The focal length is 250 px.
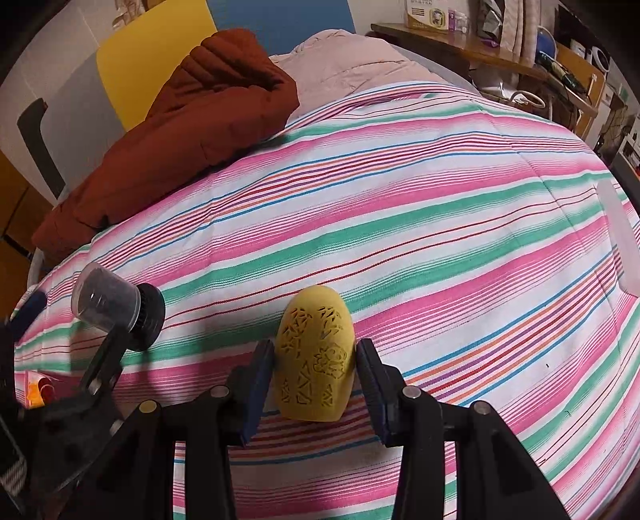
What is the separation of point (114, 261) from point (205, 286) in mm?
144

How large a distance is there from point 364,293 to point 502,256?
0.353 feet

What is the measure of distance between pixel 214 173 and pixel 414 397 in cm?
24.6

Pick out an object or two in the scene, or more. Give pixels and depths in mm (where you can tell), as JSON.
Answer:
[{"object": "rust-red quilted jacket", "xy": [192, 119], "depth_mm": 177}, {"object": "cluttered wooden shelf", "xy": [479, 48]}, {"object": "pale pink garment", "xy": [352, 60]}]

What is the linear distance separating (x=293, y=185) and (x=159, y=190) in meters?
0.148

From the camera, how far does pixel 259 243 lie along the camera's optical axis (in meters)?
0.173

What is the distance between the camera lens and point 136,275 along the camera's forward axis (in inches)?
7.27

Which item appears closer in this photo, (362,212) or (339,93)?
(362,212)

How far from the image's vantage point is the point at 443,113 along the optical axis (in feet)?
0.684

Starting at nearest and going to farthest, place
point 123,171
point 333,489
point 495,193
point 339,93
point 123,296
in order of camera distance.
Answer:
point 333,489, point 123,296, point 495,193, point 123,171, point 339,93

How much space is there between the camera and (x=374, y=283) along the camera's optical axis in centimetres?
14.8

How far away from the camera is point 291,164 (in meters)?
0.201

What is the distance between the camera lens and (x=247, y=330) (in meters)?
0.147

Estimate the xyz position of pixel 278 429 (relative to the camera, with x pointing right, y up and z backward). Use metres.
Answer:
(-0.021, -0.085, -0.120)

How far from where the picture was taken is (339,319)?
11.8 cm

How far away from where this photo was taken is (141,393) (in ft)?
0.447

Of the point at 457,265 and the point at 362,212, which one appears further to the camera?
the point at 362,212

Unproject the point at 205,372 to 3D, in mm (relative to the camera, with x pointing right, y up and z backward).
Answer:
(-71, -60, -139)
